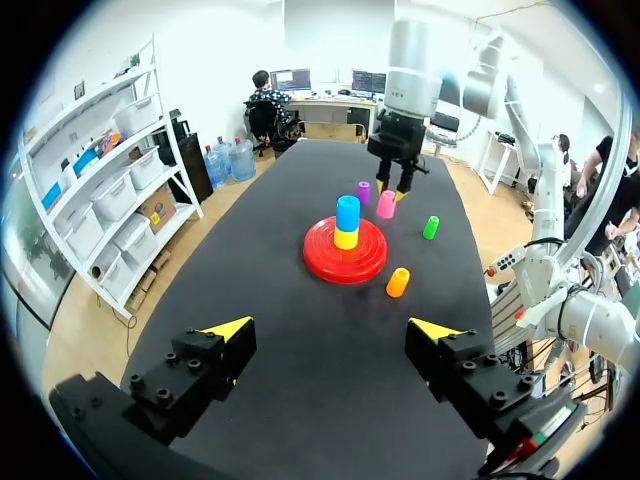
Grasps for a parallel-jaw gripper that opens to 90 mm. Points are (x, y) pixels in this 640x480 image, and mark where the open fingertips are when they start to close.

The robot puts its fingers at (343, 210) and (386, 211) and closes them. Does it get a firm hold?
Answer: No

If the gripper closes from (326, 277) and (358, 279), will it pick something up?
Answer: No

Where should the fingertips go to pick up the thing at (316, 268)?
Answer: [[331, 213], [364, 216]]

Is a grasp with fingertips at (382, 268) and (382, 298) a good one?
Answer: No

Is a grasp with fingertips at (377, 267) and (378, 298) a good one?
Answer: No

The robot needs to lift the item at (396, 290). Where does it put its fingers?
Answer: [[384, 279], [409, 290]]

